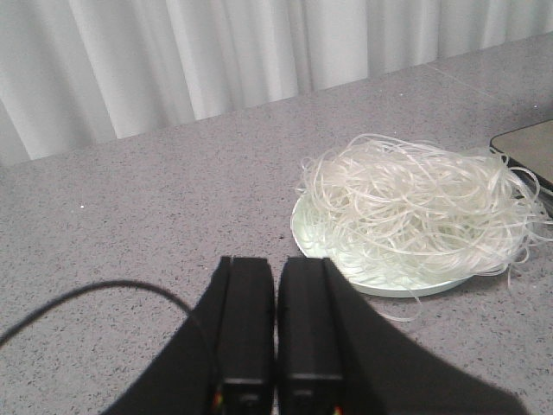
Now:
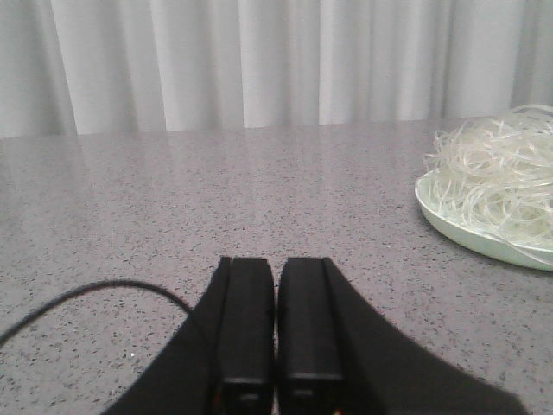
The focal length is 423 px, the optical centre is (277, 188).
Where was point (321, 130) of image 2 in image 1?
[199, 127]
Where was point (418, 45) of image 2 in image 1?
[274, 26]
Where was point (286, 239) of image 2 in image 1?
hidden
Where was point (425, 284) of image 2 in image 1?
hidden
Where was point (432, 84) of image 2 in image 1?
[295, 59]
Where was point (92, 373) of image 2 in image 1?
out of view
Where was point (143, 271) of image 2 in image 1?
[51, 390]
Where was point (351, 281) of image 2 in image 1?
hidden
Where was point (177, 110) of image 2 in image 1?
[36, 134]
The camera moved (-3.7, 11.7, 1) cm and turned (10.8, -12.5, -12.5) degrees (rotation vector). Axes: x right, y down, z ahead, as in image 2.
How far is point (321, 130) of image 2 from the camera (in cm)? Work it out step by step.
Match in image 1: (199, 127)
Lens distortion: small
With the camera's turn undone = (199, 127) rotated by (-10.8, 12.5, 12.5) degrees = (298, 202)
Shift in y = 202 - 130 = 72 px
Pixels from centre = 202 - 188 = 14 px
Depth = (focal length * move down - pixels from centre * move ahead) / shift = (423 * 11.7 - 14 * 1) / 72 = (4949.1 - 14) / 72 = 4935.1 / 72 = 68.5 cm
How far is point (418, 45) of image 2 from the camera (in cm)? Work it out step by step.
Match in image 1: (274, 26)
Lens distortion: small
With the camera's turn undone = (274, 26) rotated by (-10.8, 12.5, 12.5) degrees = (391, 122)
Shift in y = 122 - 45 = 77 px
Pixels from centre = 122 - 188 = -66 px
Depth = (focal length * move down - pixels from centre * move ahead) / shift = (423 * 11.7 - (-66) * 1) / 77 = (4949.1 - (-66)) / 77 = 5015.1 / 77 = 65.1 cm
